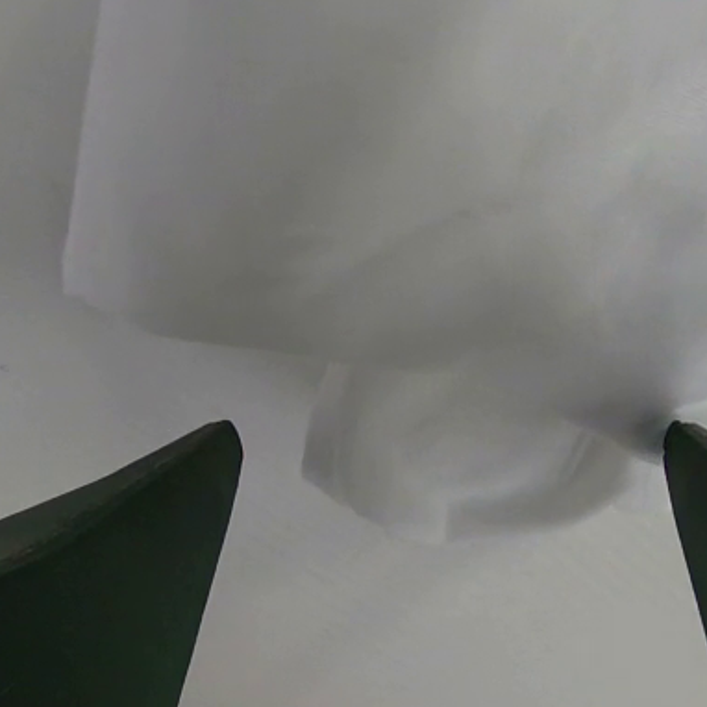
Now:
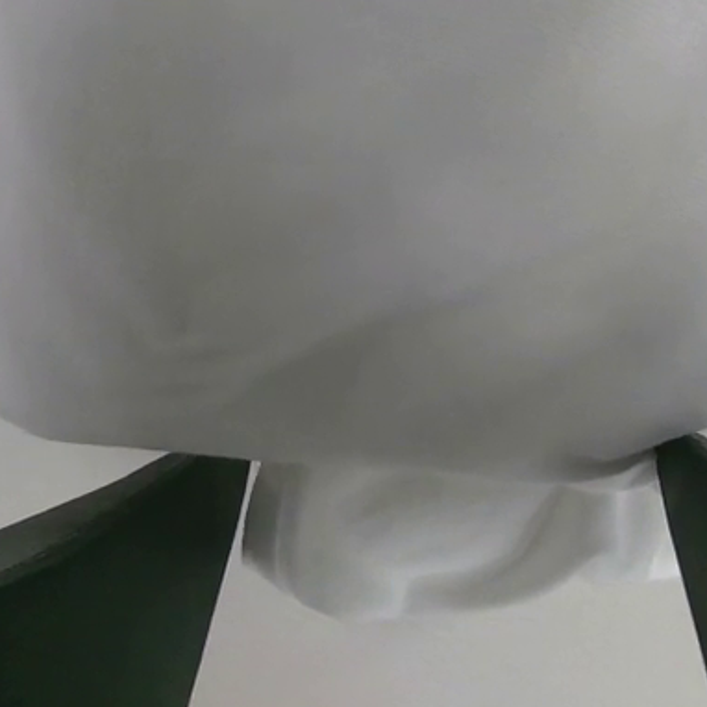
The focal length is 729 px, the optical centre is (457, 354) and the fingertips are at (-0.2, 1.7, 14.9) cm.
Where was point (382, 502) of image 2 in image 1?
[432, 416]
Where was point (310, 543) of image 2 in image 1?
[365, 451]
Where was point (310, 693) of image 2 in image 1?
[350, 660]
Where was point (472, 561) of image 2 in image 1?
[509, 487]
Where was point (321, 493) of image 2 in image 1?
[379, 402]
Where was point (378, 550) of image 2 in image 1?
[425, 466]
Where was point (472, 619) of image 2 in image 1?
[507, 548]
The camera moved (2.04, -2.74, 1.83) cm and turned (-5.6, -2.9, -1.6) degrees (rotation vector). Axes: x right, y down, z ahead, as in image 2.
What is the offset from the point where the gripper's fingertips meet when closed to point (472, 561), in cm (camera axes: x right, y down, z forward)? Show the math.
In image 1: (509, 487)
Lens distortion: small
Without the rotation = (509, 487) rotated by (5.6, 2.9, 1.6) degrees = (543, 417)
Parallax in y = 417 - 561 = -144 px
Pixels from centre = 417 - 354 = 63 px
Depth = (focal length * move down - pixels from centre * move ahead) / parallax = (729 * (-2.74) - 63 * 1.83) / (-144) = (-1997.46 - 115.29) / (-144) = -2112.75 / (-144) = 14.7 cm
Right of the camera = (x - centre x) * depth / focal length = (472 - 457) * 14.7 / 729 = 0.3 cm
Down from the camera = (y - centre y) * depth / focal length = (561 - 354) * 14.7 / 729 = 4.2 cm
From the fingertips = (right, down, depth) - fingertips = (0.3, 4.2, 14.7) - (-0.2, 1.7, 14.9) = (0.5, 2.5, -0.2) cm
Is that point where the fingertips would close? maybe
